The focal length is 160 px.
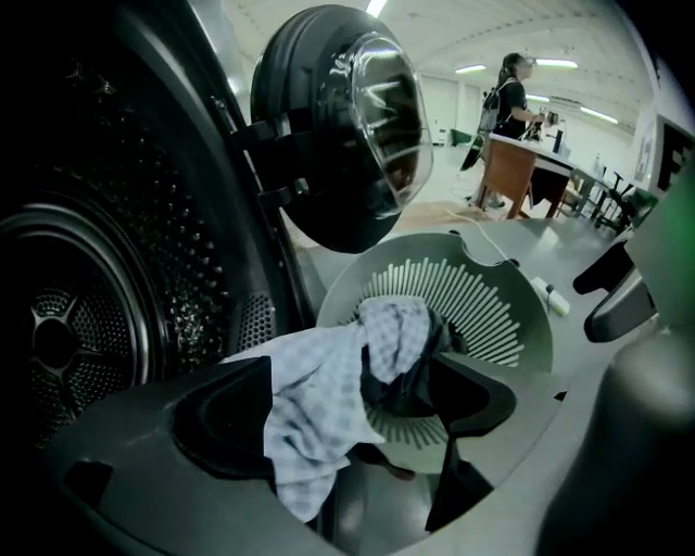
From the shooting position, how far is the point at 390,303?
12.72 inches

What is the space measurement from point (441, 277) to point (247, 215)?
37.9 cm

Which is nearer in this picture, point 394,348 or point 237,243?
point 237,243

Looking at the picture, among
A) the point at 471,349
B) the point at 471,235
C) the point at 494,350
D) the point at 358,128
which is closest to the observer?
the point at 358,128

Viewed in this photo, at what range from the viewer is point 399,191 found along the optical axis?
21.9 centimetres

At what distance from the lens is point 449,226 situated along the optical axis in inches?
30.54

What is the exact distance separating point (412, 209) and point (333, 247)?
1220 millimetres

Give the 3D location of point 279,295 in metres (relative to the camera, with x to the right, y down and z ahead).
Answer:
(-0.085, 0.022, 0.184)

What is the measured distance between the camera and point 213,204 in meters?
0.117

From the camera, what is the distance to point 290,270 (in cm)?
21.4

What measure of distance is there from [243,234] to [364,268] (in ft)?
0.653

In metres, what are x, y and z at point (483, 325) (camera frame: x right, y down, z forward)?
(0.294, 0.107, 0.299)

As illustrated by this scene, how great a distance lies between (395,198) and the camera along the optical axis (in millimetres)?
215

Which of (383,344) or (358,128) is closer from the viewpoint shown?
(358,128)

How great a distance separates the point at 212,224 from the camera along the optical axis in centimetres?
13.2

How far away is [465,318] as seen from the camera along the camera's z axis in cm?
35.6

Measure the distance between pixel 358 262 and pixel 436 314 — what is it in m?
0.238
